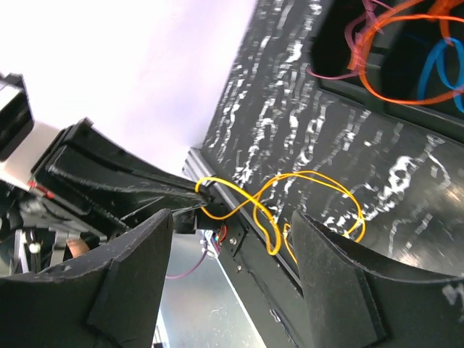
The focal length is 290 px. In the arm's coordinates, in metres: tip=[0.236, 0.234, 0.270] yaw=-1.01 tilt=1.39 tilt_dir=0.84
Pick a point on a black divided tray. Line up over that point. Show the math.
Black divided tray: pixel (400, 51)
Spot straight below the gripper: (445, 246)
Offset right in the picture ≈ 0.031 m, ignoring height (the point only appears left of the landing spot because of the viewpoint)
Offset up in the picture ≈ 0.193 m
Picture right, in the arm's axes = (cos(yaw), sin(yaw)) = (cos(-1.01), sin(-1.01)) = (0.532, -0.847)
Picture up, in the arm's axes = (-sin(yaw), cos(yaw)) = (0.847, 0.532)
Move = offset right × picture right + offset up × picture up = 0.031 × (0.532, -0.847) + 0.193 × (0.847, 0.532) = (0.180, 0.076) m
Goal = tip + move = (0.236, 0.234) + (0.180, 0.076) = (0.416, 0.310) m
Distance to move = √(0.180² + 0.076²) = 0.195 m
Lined up already (within 0.02 m)? 0.195 ≥ 0.02, so no
